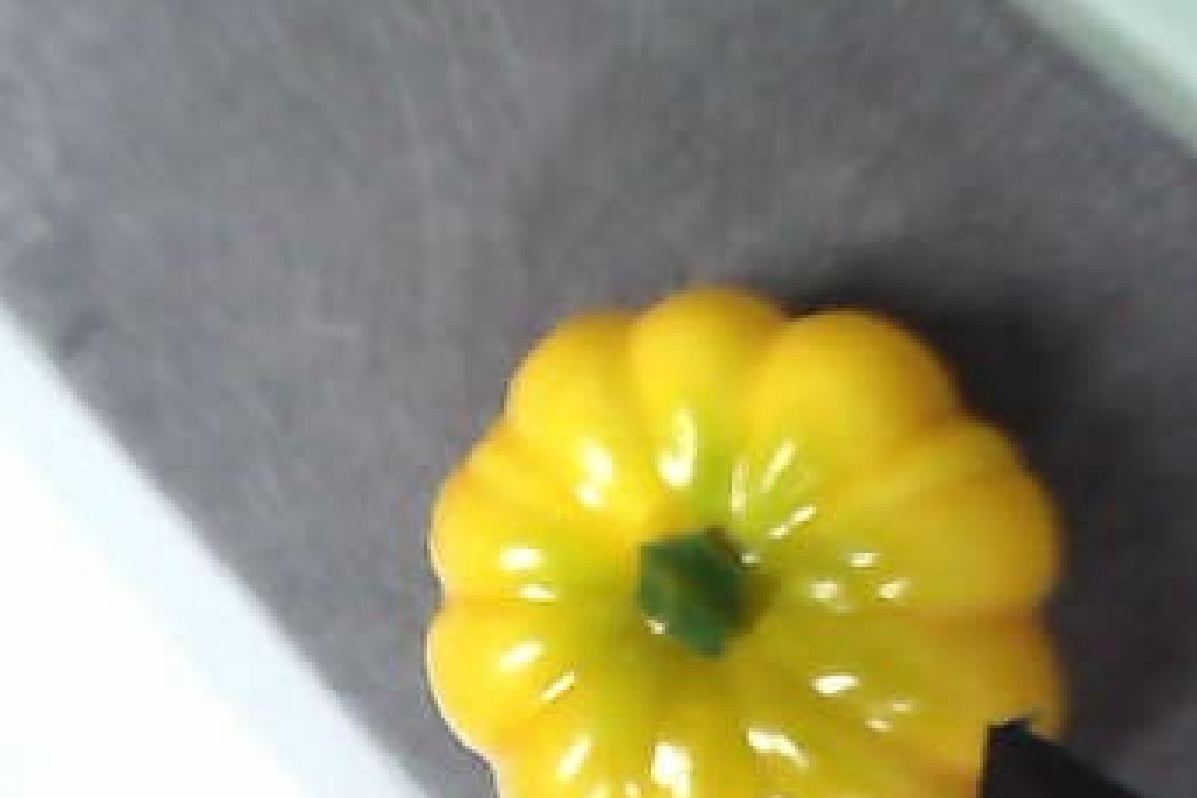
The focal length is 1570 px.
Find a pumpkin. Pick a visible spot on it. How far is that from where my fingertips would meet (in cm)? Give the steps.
Where the fingertips would meet: pixel (485, 783), depth ≈ 12.3 cm
Pumpkin: pixel (743, 600), depth ≈ 18.5 cm
Forward = object depth - fingertip depth = 18.5 - 12.3 = 6.2 cm
Right of the fingertips ≈ 3.1 cm
Down from the fingertips ≈ -0.7 cm
Straight-line distance = sqrt(forward^2 + right^2 + down^2) = sqrt(6.2^2 + 3.1^2 + (-0.7)^2) = 7.0 cm
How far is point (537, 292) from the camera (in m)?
0.252
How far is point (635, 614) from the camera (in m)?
0.188
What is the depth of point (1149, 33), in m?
0.173
